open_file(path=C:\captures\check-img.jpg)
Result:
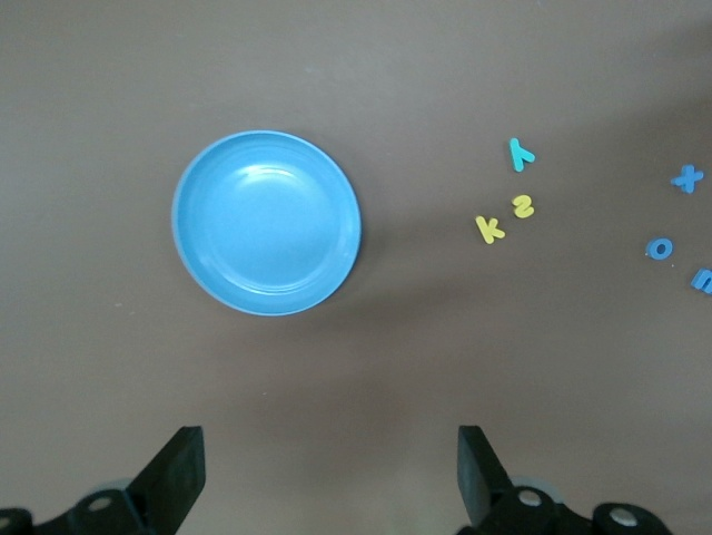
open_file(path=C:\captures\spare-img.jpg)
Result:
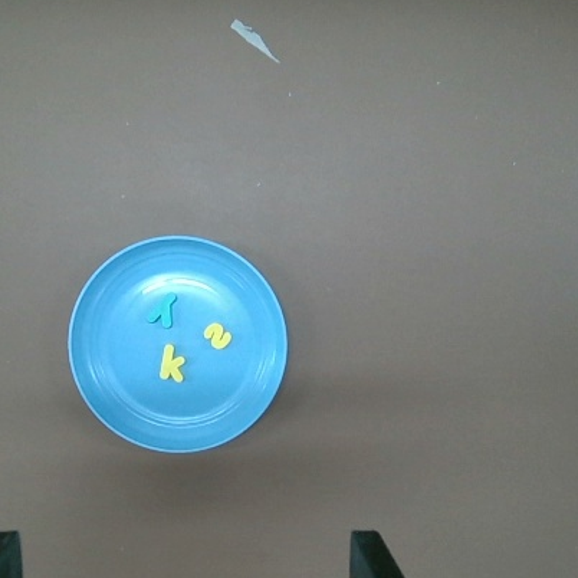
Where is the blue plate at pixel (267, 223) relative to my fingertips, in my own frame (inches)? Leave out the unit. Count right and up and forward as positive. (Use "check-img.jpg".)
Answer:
-3.6, 3.5, 12.5
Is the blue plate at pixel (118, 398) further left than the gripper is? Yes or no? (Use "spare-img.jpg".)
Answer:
yes
